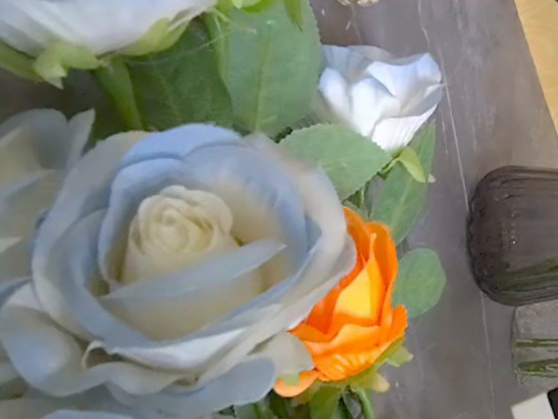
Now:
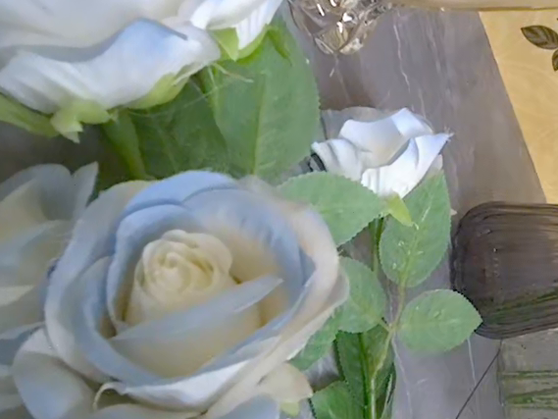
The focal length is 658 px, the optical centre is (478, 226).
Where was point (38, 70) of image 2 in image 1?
[18, 7]
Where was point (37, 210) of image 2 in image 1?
[30, 158]
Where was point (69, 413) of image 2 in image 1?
[57, 371]
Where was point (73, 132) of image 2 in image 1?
[55, 77]
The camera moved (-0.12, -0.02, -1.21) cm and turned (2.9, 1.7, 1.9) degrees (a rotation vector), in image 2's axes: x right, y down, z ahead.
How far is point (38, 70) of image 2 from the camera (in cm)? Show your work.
In image 1: (18, 7)
Lens distortion: small, but non-square pixels can throw off triangulation
Depth ≈ 15.9 cm
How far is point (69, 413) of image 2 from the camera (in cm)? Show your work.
In image 1: (57, 371)
Lens distortion: small, but non-square pixels can throw off triangulation
Depth ≈ 14.8 cm
